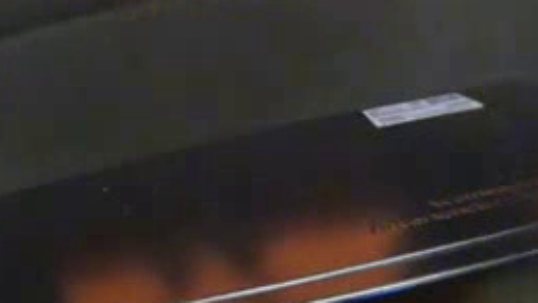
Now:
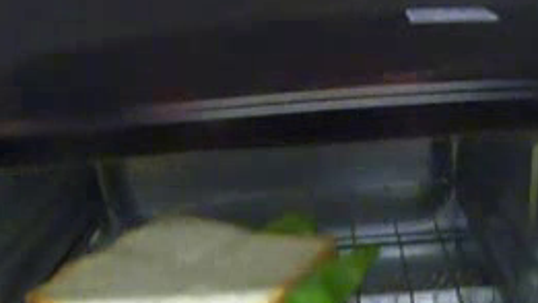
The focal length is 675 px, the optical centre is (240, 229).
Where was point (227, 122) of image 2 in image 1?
out of view
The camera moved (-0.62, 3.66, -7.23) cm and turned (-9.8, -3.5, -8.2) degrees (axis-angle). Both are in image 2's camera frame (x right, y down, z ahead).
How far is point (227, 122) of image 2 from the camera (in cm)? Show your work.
In image 1: out of view, so can't triangulate
Estimated depth: about 19.9 cm
